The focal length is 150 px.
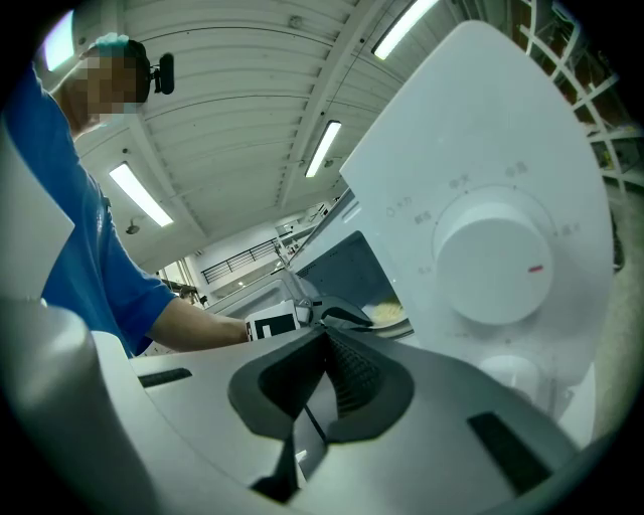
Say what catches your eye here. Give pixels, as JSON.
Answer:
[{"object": "dial", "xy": [494, 263]}]

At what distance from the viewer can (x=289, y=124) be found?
172.0cm

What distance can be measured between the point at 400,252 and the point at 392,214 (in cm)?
2.1

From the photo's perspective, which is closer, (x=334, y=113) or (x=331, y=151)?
(x=334, y=113)

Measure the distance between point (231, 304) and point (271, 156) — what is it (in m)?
2.58

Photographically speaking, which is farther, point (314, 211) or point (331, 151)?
point (314, 211)

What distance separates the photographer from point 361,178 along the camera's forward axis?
72 millimetres

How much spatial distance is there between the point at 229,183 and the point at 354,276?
2671 mm

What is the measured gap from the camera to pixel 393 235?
0.07m

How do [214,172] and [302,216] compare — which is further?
[302,216]

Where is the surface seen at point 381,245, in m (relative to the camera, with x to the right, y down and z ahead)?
(0.049, -0.007, 0.121)

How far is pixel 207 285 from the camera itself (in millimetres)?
3548

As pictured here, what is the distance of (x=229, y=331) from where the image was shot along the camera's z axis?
20.4 cm

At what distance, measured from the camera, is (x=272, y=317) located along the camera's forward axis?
172 millimetres

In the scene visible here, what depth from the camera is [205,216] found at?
246.6 cm

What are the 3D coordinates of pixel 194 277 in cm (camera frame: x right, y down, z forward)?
(-358.1, 65.3, 348.8)

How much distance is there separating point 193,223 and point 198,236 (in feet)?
2.27

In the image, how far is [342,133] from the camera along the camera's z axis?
92.66 inches
